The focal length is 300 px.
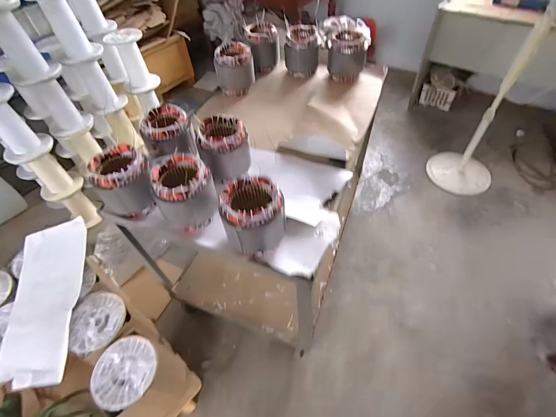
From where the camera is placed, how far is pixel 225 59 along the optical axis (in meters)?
1.190

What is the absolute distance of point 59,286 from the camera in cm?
122.4

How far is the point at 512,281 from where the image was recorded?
1564mm

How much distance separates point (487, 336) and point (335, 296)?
0.723 m

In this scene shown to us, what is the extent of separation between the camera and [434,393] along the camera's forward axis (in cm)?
126.1

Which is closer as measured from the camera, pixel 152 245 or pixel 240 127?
pixel 240 127

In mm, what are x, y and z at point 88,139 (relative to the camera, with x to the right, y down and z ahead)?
(-1091, -398, 1717)

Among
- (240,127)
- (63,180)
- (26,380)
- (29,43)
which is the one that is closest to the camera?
(240,127)

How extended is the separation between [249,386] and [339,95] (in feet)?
4.353

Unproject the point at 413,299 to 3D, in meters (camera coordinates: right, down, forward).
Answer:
(0.721, 0.482, 1.589)

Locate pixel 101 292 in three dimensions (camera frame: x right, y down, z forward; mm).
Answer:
(-715, 340, 1210)

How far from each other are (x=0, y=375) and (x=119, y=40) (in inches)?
63.89

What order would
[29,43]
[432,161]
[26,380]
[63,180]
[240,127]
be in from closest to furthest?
[240,127] → [26,380] → [29,43] → [63,180] → [432,161]

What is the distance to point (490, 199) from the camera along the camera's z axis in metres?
2.021

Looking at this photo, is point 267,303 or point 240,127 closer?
point 240,127

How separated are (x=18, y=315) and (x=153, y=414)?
0.643 metres

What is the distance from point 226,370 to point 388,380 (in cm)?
74.5

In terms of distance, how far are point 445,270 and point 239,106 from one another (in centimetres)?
137.2

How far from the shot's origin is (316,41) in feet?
4.258

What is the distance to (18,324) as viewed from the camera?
1139 mm

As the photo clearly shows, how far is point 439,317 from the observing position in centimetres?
149.6

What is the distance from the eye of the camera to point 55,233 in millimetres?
1351
